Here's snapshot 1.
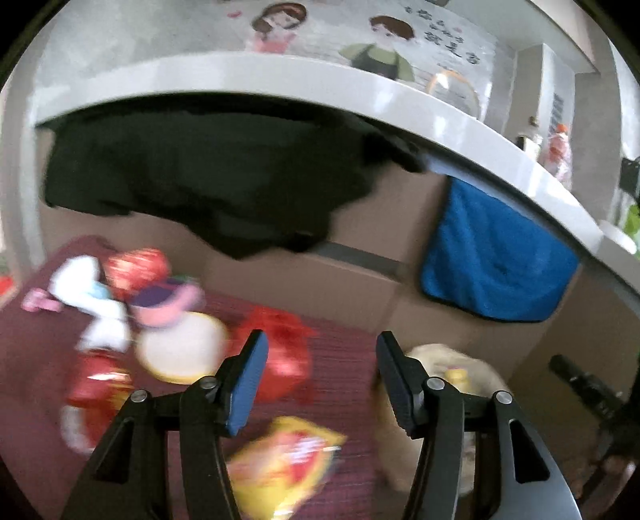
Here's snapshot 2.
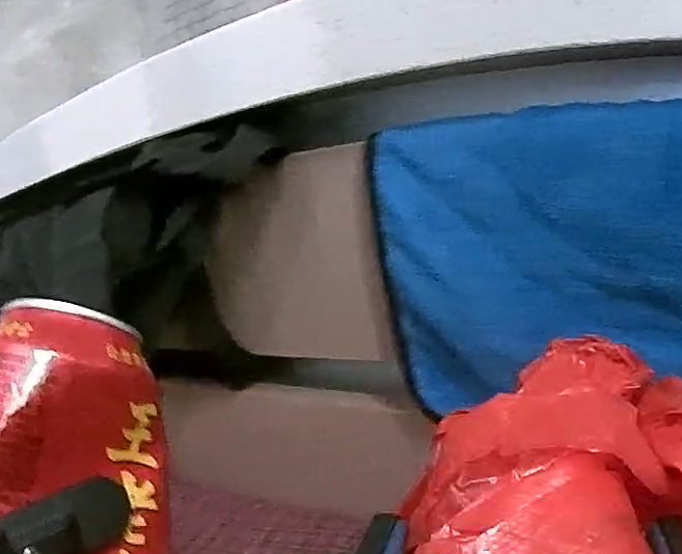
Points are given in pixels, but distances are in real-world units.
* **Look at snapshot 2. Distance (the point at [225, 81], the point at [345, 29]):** 3.4 inches
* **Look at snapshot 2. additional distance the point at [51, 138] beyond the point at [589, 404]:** 14.7 inches
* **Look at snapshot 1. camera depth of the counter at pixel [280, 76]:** 7.7 inches
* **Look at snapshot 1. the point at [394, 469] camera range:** 8.1 inches
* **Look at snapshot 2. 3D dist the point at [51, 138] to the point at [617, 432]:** 19.9 inches
